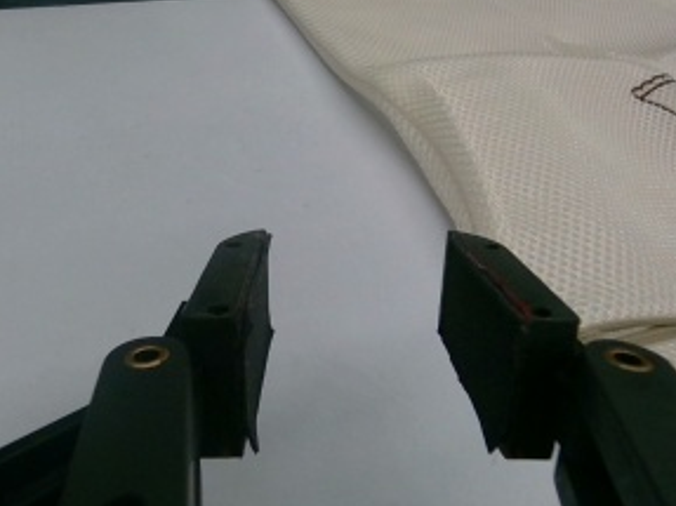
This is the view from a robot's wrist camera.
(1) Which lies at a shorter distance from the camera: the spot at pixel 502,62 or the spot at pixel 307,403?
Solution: The spot at pixel 307,403.
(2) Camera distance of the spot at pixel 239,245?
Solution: 9.7 cm.
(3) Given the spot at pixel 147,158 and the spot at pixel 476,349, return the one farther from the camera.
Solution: The spot at pixel 147,158.
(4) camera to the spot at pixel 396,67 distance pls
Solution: 27.0 cm.
